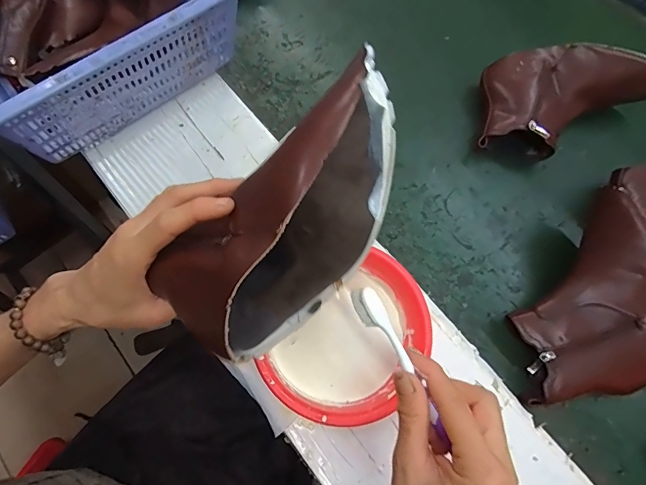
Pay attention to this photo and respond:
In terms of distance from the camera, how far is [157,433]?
17.63 inches

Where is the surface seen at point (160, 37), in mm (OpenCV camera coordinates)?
(-191, -239, 443)

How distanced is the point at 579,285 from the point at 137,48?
2.002 ft

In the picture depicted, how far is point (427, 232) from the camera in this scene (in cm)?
59.2

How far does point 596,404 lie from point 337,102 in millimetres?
533

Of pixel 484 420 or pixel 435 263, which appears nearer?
pixel 484 420

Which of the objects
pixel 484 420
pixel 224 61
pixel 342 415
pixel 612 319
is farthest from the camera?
pixel 224 61

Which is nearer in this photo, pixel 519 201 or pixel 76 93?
pixel 76 93

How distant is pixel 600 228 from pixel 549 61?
0.272 metres

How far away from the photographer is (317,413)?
1.301ft

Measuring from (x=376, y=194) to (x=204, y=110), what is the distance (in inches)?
15.15

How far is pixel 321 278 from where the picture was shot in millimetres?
325

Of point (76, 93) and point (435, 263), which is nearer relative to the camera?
point (76, 93)

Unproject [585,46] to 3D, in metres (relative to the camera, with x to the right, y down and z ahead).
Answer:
(0.386, -0.291, 0.620)

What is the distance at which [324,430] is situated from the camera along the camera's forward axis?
1.502 feet

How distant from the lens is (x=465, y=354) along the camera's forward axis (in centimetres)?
50.0

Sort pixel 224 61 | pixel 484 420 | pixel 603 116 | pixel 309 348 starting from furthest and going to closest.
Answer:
1. pixel 603 116
2. pixel 224 61
3. pixel 309 348
4. pixel 484 420

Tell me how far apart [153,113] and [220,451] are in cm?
47.8

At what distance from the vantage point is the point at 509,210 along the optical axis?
617mm

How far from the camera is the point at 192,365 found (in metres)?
0.523

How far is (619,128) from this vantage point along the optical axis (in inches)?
27.48

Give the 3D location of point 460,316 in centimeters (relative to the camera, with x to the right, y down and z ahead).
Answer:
(18.4, 10.1, 55.3)

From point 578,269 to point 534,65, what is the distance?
31.7 cm
